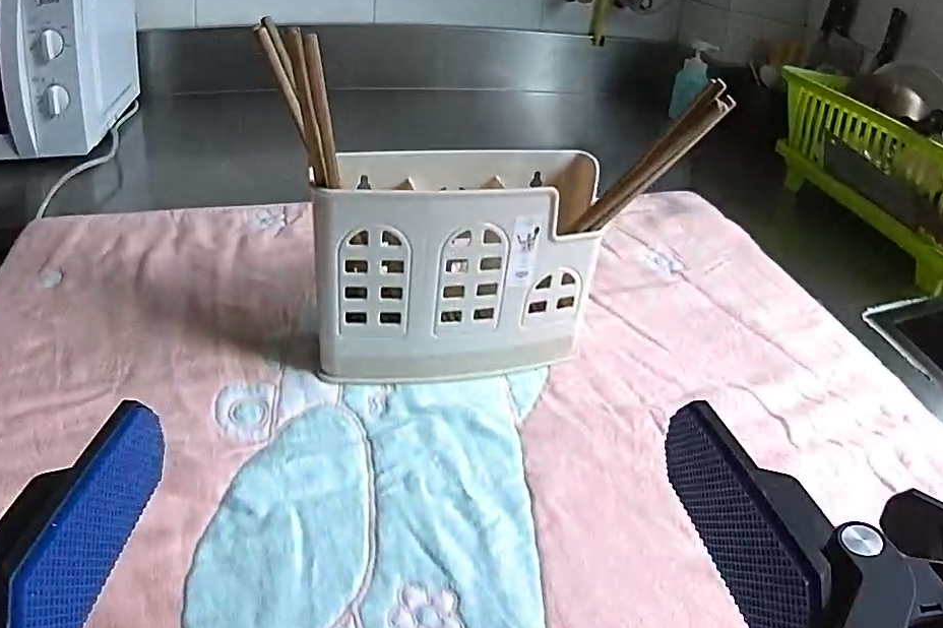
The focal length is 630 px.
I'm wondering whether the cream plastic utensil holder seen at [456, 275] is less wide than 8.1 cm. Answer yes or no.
no
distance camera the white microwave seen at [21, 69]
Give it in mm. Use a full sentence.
Along the camera's viewing axis, the white microwave seen at [21, 69] is 680 mm out.
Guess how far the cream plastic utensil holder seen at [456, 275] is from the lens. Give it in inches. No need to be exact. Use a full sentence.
The cream plastic utensil holder seen at [456, 275] is at a depth of 16 in.
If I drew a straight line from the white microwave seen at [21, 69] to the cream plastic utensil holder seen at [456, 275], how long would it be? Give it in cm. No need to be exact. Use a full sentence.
The distance of the white microwave seen at [21, 69] from the cream plastic utensil holder seen at [456, 275] is about 65 cm.
